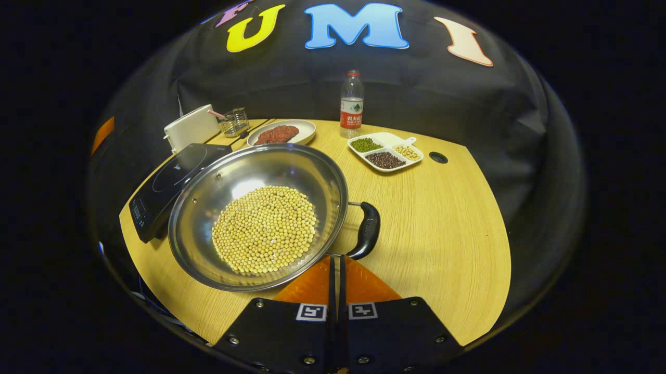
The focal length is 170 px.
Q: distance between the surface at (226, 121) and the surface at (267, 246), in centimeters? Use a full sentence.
A straight line from the surface at (226, 121) to the surface at (267, 246) would be 57.2 cm long.

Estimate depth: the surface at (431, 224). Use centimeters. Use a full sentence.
The z-distance from the camera to the surface at (431, 224) is 23.5 cm.

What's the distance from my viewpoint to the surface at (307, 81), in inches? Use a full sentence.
The estimated depth of the surface at (307, 81) from the camera is 18.7 in.

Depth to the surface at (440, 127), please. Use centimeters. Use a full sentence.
The z-distance from the camera to the surface at (440, 127) is 44.2 cm.

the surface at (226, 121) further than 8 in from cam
yes

